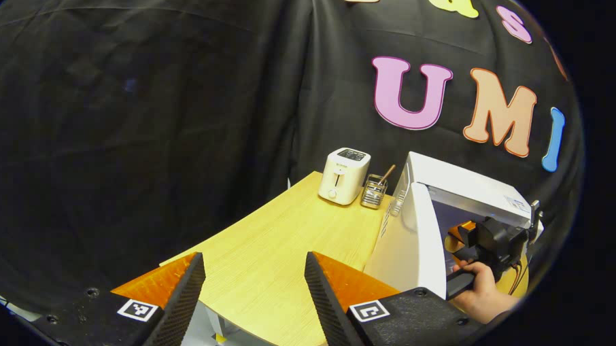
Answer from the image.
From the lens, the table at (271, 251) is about 44 cm away.
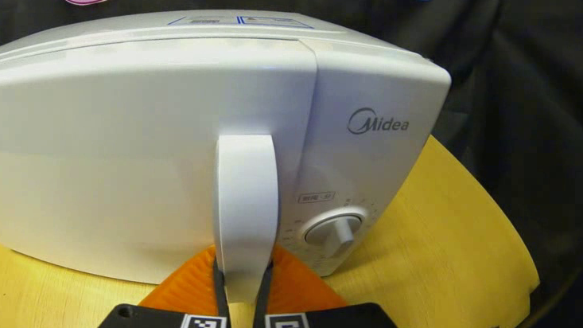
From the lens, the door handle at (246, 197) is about 8 cm away.
